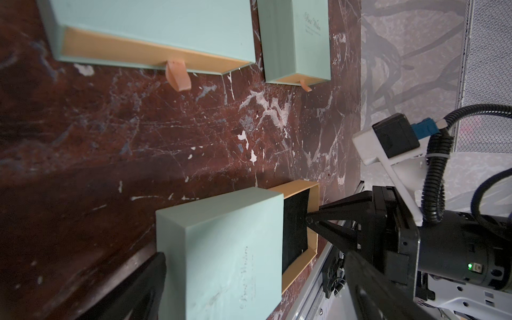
Relative to the marble @ column 116, row 148, does the gripper go toward or away from it when sliding slightly left in the camera's view?

Toward

Which direction in the picture, right or left, would the marble @ column 116, row 148 travel if it were pushed directly toward the gripper?

Right

